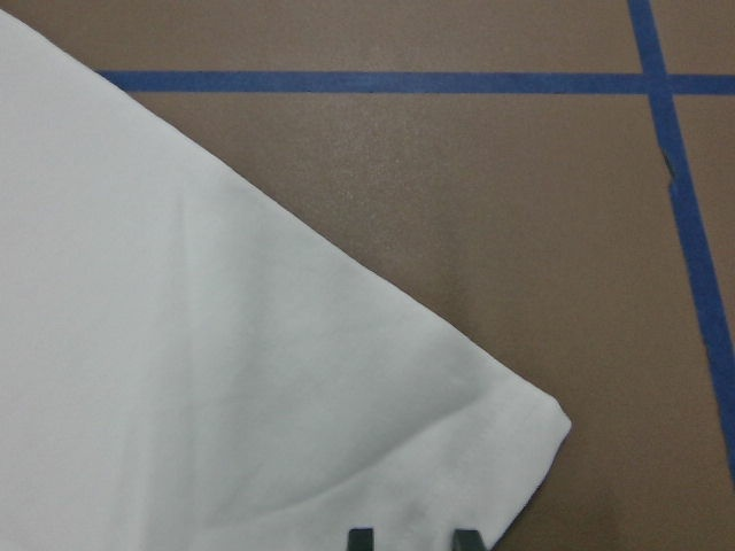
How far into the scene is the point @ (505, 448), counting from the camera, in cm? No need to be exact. 16 cm
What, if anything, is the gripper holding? Nothing that can be seen
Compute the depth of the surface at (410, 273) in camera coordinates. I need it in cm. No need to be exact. 18 cm
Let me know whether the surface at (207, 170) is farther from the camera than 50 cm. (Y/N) N
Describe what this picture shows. A white cloth lies on a brown surface marked with crossing strips of blue tape, with the dark tips of a gripper just visible at the bottom edge.
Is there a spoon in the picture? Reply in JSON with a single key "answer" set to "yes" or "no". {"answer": "no"}
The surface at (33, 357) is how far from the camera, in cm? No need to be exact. 17 cm
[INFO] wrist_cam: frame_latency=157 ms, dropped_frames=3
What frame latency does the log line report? 157 ms
